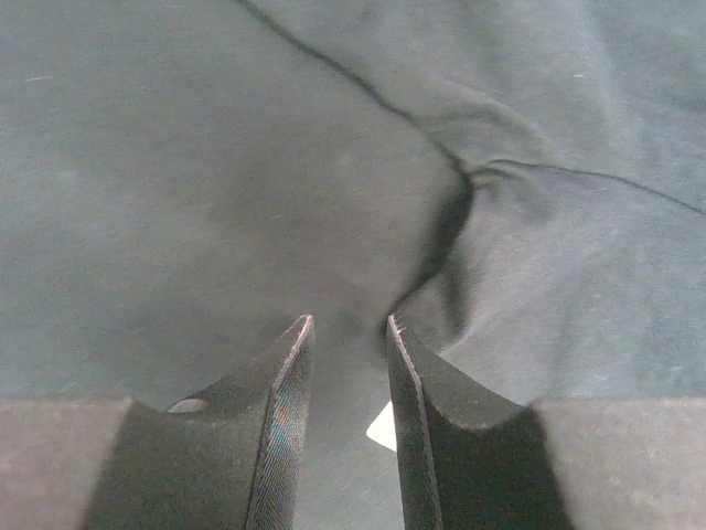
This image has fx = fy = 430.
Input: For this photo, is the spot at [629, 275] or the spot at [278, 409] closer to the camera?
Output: The spot at [278, 409]
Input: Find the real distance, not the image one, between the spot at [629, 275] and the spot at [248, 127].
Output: 6.9 inches
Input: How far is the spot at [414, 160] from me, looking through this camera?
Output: 6.5 inches
